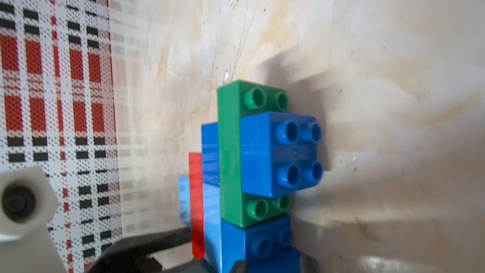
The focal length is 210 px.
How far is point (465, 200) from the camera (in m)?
0.066
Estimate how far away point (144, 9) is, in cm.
31.0
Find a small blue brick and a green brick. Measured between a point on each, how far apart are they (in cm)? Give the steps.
Small blue brick: at (184, 183), depth ≈ 15.5 cm
Green brick: at (244, 99), depth ≈ 9.6 cm
Difference across the image ≈ 6.6 cm
Depth difference = 15.5 - 9.6 = 5.9 cm
Distance = sqrt(difference across the image^2 + depth difference^2) = sqrt(6.6^2 + 5.9^2) = 8.9 cm
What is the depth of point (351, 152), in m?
0.092
